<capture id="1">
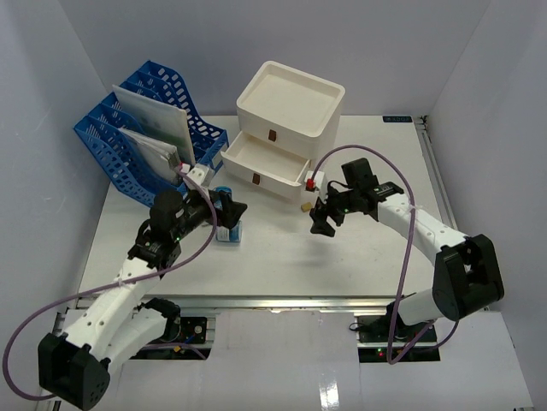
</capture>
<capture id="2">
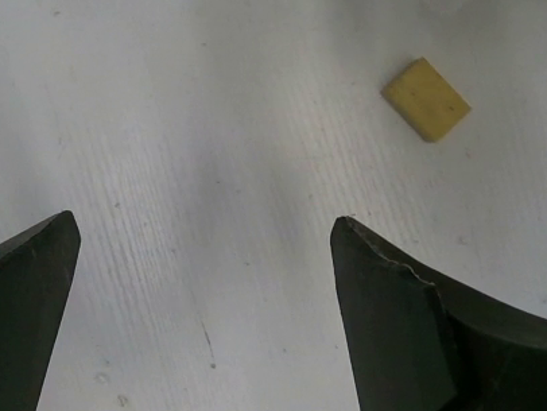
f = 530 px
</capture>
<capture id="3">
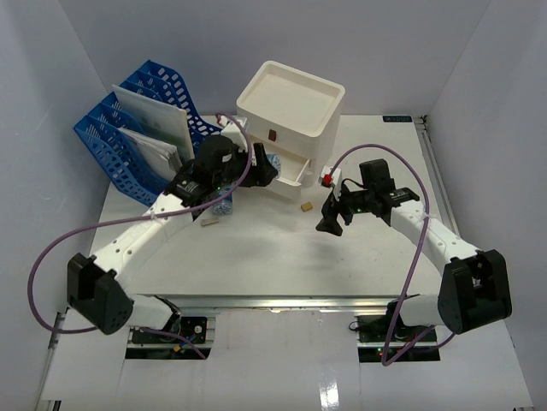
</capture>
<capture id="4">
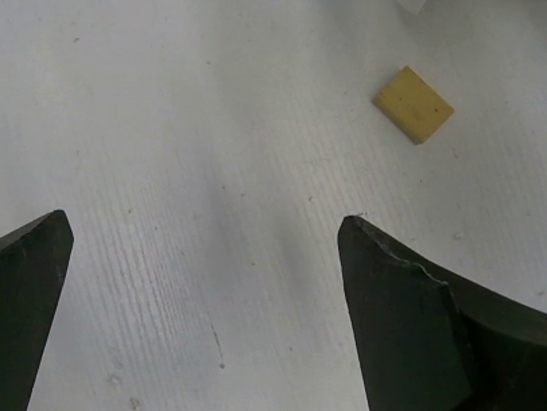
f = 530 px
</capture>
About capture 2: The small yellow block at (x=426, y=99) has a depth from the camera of 23 centimeters.
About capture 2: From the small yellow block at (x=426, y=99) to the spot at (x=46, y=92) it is 18 centimeters.
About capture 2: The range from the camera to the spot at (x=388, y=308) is 10 centimeters.
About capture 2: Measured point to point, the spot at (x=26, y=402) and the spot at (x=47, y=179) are 15 centimeters apart.
